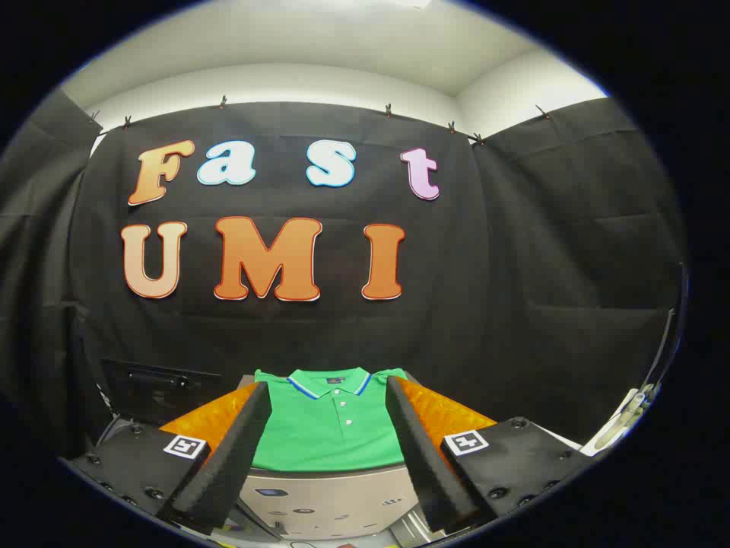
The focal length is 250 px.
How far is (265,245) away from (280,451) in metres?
0.71

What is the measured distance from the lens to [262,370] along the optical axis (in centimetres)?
78.4

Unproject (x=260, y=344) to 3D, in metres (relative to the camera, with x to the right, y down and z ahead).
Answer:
(-0.366, 0.290, 0.783)

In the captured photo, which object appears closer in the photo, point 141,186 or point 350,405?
point 350,405

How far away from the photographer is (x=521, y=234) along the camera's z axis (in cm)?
98.2

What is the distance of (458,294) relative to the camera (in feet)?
3.46

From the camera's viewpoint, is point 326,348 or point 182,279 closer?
point 182,279

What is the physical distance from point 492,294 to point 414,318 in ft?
1.56

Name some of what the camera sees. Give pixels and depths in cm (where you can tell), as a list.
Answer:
- folded green polo shirt [328, 427]: 34.1 cm
- washing machine [330, 498]
- handle [157, 380]: 38.9 cm
- orange cloth [444, 415]

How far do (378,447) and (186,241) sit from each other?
88.4 centimetres

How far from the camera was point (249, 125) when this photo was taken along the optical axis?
75.0 centimetres

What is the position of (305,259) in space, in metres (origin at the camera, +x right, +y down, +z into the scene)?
(-0.205, -0.059, 0.827)

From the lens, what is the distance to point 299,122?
823mm

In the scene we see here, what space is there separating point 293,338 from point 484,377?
1047 mm

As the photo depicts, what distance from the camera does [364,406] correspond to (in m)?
0.40

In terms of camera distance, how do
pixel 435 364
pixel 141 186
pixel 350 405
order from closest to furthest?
pixel 350 405 → pixel 141 186 → pixel 435 364

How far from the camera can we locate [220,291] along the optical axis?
72.8cm

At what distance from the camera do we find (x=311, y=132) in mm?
842
